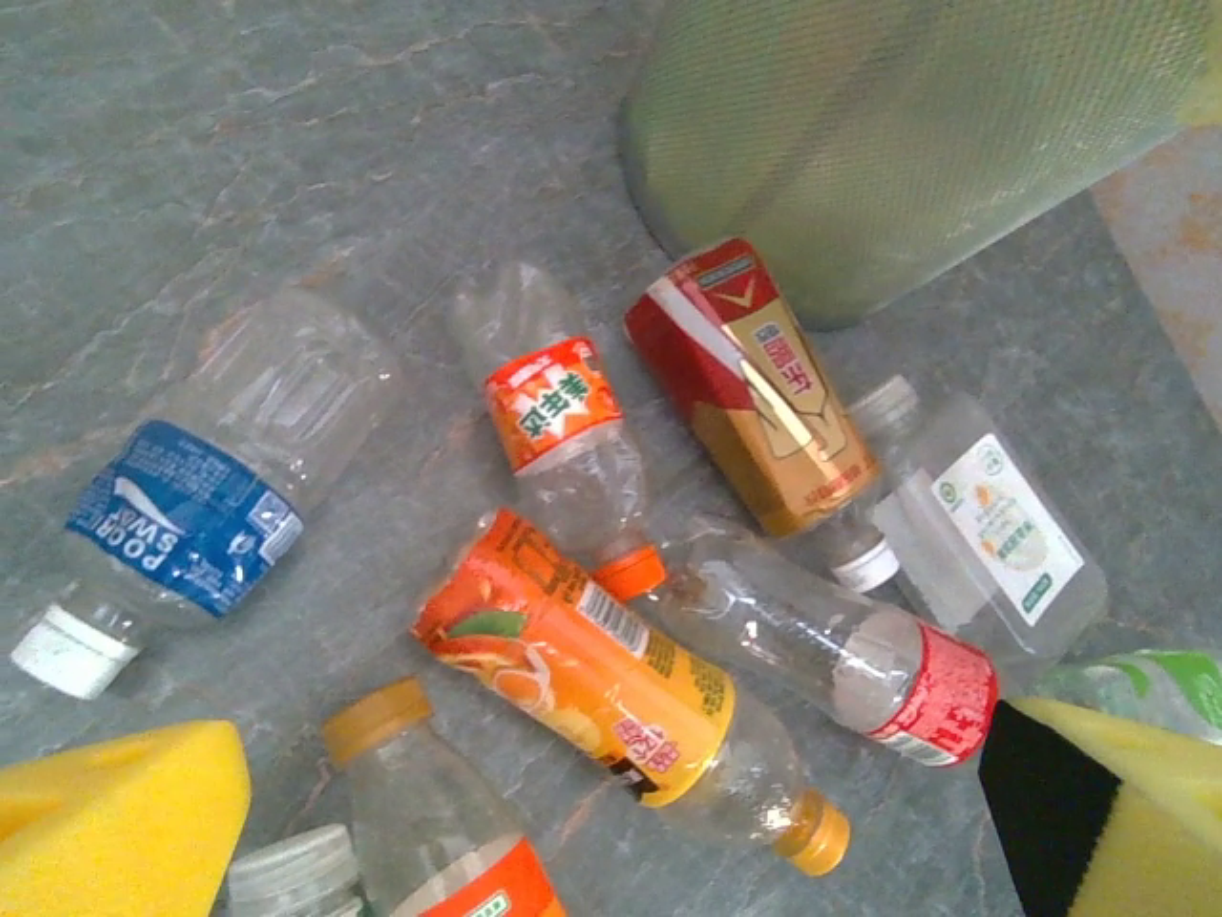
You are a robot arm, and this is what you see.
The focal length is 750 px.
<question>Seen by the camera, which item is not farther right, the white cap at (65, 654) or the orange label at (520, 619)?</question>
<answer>the white cap</answer>
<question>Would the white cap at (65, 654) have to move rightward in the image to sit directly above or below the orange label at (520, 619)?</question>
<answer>yes</answer>
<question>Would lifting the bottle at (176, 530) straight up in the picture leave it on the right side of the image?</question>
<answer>no</answer>
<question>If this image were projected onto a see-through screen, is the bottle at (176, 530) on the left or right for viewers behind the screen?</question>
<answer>right</answer>
